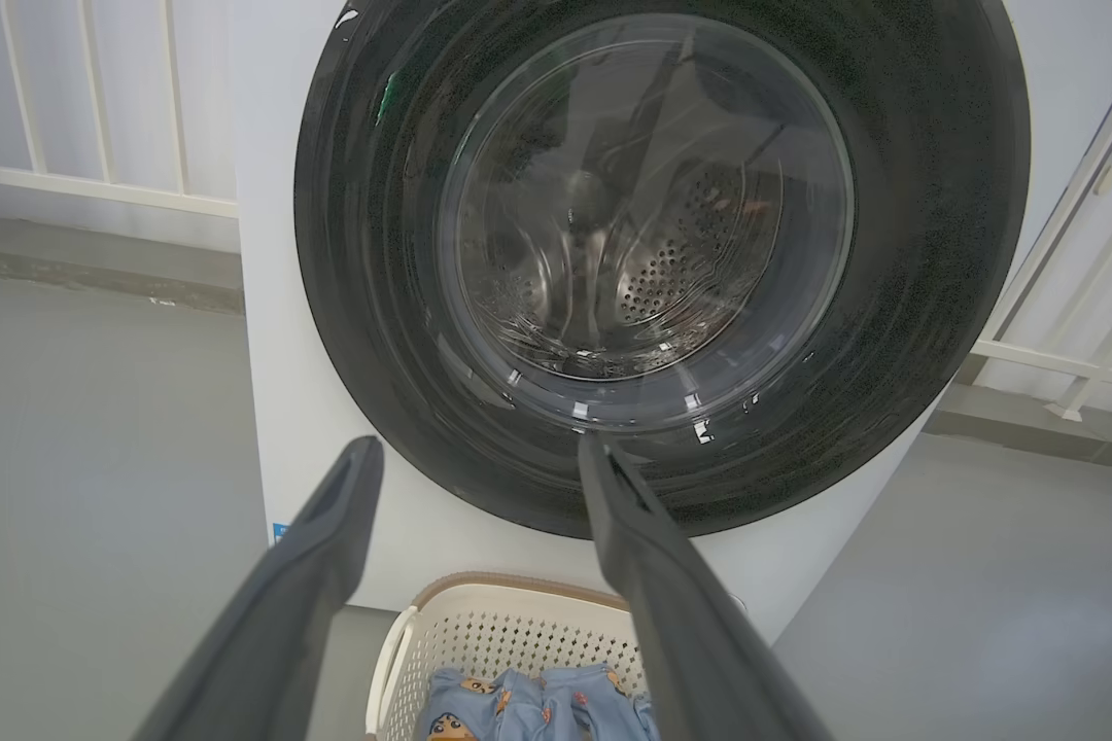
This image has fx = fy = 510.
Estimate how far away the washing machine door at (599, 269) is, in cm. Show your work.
Actual size ~ 44.1 cm
Edge pixels: (301, 269), (1006, 269)
Size in pixels = 1006 - 301 = 705 px
Distance from the camera = focal length * actual size / size in pixels = 510 * 44.1 / 705 = 31.9 cm
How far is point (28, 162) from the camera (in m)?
1.057
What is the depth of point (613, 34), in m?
0.298
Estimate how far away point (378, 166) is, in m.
0.320
